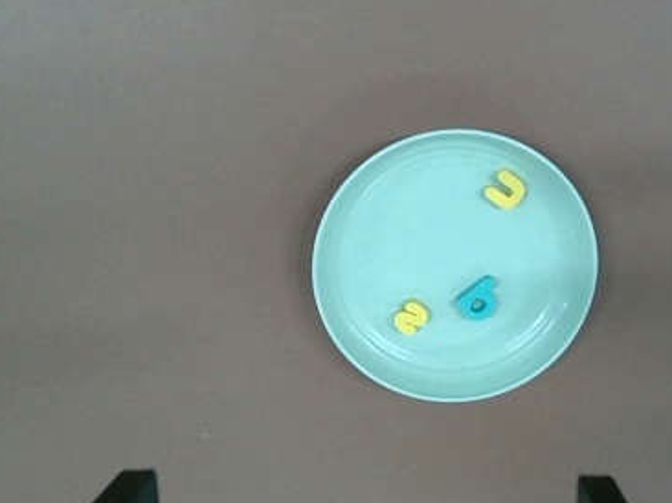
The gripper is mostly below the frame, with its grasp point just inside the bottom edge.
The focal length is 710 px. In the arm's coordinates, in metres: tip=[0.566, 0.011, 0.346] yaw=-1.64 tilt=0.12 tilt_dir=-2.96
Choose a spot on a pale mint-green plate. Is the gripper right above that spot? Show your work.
Pale mint-green plate: pixel (410, 230)
Spot straight below the gripper: (385, 204)
Gap right in the picture: about 0.017 m
Gap up in the picture: about -0.019 m
Picture right, in the arm's axes = (cos(yaw), sin(yaw)) = (cos(-1.64), sin(-1.64)) = (-0.069, -0.998)
Picture up, in the arm's axes = (-sin(yaw), cos(yaw)) = (0.998, -0.069)
Move = gap right * picture right + gap up * picture up = 0.017 * (-0.069, -0.998) + (-0.019) * (0.998, -0.069) = (-0.020, -0.016) m
Target = tip + move = (0.566, 0.011) + (-0.020, -0.016) = (0.546, -0.005) m
Length of the move = sqrt((-0.020)^2 + (-0.016)^2) = 0.026 m
Lined up (within 0.02 m)? 0.026 >= 0.02, so no
